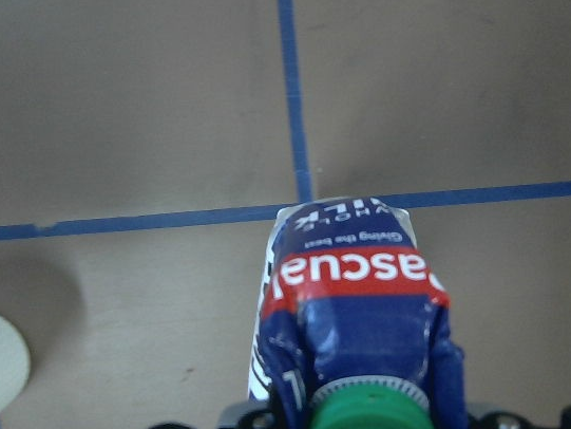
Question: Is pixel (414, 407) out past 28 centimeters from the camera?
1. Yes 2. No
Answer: 2.

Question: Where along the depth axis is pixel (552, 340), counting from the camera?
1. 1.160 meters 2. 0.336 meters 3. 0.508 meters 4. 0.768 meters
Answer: 2.

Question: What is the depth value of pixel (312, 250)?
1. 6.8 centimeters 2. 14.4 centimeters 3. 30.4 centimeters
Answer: 2.

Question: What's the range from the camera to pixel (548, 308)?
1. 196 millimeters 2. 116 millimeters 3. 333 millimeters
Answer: 3.

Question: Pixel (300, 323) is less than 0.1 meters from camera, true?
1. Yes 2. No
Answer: 2.

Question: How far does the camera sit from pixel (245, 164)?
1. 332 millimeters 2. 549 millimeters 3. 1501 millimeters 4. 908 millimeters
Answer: 1.

